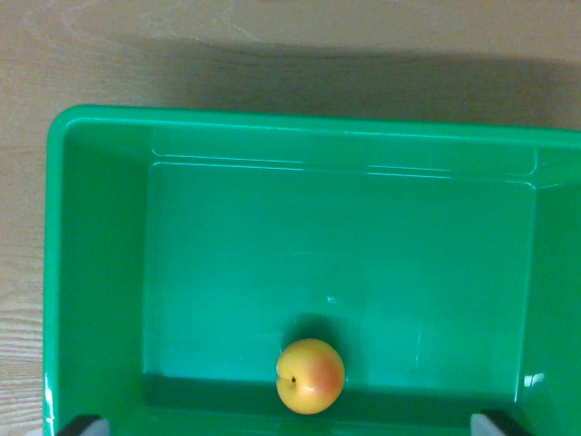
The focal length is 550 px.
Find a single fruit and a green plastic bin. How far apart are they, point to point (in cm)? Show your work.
Single fruit: at (310, 376), depth: about 46.0 cm
Green plastic bin: at (95, 272), depth: about 42.9 cm
Offset in the image plane: about 18.8 cm
Depth offset = 46.0 - 42.9 = 3.1 cm
Total distance = sqrt(offset in the image plane^2 + depth offset^2) = sqrt(18.8^2 + 3.1^2) = 19.1 cm
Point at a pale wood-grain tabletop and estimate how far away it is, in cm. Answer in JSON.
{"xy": [272, 46], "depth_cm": 49.0}
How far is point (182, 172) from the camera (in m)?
0.50
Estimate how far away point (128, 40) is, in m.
0.49
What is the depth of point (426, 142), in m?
0.37
